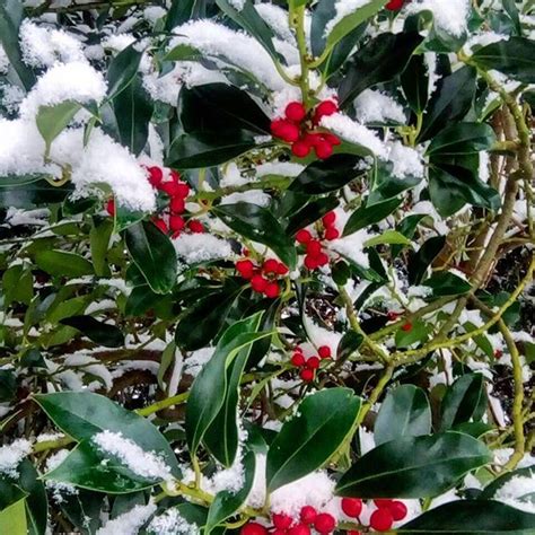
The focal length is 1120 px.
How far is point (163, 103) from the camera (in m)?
0.636
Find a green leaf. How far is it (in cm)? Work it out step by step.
Position in the image: (413, 466)
Opposite edges: (336, 485), (488, 449)
Span in the image = √((488 − 336)² + (485 − 449)²) = 156 px
Real span ≈ 7.0 cm
Depth = focal length × real span / span in the image = 1120 × 7.0 / 156 = 50.3 cm
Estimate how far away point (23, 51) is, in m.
0.546
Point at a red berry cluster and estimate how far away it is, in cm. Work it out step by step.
Position in the image: (304, 130)
Opposite edges: (275, 119), (339, 141)
Span in the image = √((339 − 275)² + (141 − 119)²) = 68 px
Real span ≈ 3.4 cm
Depth = focal length × real span / span in the image = 1120 × 3.4 / 68 = 56.0 cm
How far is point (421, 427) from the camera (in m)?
0.592
